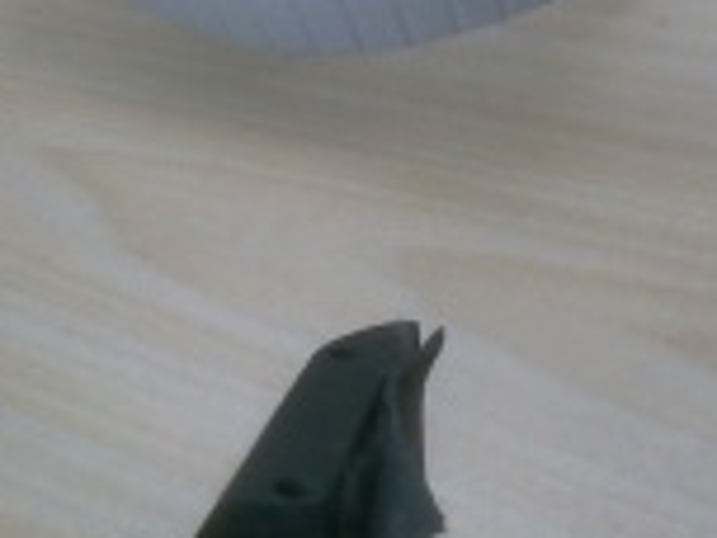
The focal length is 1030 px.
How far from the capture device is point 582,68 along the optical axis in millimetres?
198

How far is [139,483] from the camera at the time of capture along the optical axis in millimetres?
180

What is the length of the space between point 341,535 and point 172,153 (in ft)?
0.508

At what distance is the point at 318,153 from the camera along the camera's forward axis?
208 millimetres

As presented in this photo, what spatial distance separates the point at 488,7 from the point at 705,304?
0.263 ft

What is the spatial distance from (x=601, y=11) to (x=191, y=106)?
0.286ft

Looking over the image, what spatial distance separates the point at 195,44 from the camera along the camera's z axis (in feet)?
0.771

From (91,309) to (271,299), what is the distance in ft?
0.117

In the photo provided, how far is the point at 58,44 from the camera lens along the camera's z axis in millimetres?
248

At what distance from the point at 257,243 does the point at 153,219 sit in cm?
2.4

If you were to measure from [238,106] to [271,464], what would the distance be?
15.1 cm

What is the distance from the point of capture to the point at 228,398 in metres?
0.184

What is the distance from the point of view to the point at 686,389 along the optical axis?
0.157 m

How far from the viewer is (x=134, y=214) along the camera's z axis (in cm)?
21.4

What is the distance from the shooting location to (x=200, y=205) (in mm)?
210

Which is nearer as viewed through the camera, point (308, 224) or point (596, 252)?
point (596, 252)

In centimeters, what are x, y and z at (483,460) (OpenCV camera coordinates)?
(2.0, 3.1, 16.2)

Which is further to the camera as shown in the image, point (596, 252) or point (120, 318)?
point (120, 318)

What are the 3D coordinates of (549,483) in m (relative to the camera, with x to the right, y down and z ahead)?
(0.030, 0.034, 0.156)

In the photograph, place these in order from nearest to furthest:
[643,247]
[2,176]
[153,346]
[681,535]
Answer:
[681,535]
[643,247]
[153,346]
[2,176]

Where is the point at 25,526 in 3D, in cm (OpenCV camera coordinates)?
(-5.5, 4.4, 18.3)

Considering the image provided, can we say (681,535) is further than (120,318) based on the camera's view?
No

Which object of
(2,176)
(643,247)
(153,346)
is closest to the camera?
(643,247)
